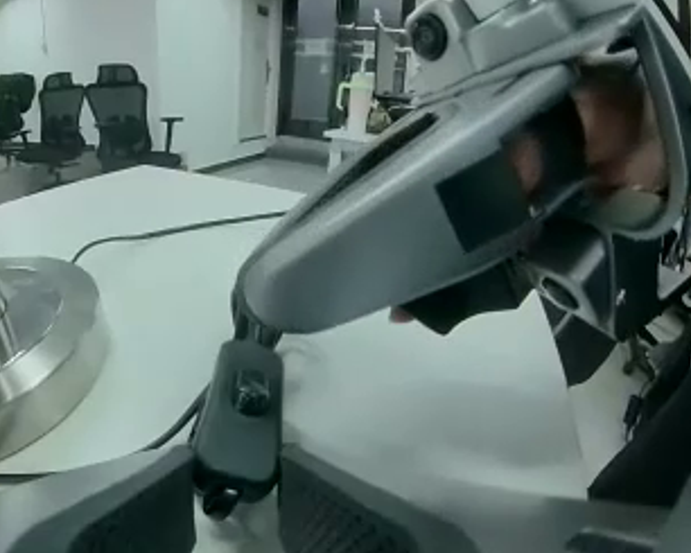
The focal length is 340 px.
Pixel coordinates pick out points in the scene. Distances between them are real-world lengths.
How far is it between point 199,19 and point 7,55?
104.66 inches

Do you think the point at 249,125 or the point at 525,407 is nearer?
the point at 525,407

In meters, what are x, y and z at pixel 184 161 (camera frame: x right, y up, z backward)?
(-1.633, 1.252, -3.203)

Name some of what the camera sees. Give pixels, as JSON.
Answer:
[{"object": "inline switch", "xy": [240, 414]}]

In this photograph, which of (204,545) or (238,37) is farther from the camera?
(238,37)

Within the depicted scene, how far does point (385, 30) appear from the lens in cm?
161.8

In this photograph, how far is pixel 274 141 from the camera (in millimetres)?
4991

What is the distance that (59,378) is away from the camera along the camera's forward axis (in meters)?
0.102

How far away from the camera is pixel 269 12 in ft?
12.695

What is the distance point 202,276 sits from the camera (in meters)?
0.234

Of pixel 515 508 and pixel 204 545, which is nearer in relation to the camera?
pixel 204 545

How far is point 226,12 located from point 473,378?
4340 millimetres

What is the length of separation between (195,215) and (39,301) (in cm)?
23.7

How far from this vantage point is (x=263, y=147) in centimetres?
479.1

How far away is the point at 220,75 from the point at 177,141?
1.001 metres

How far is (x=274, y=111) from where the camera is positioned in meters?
4.770

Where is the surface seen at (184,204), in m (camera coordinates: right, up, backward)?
(-0.190, 0.091, -0.374)

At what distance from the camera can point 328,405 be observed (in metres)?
0.160
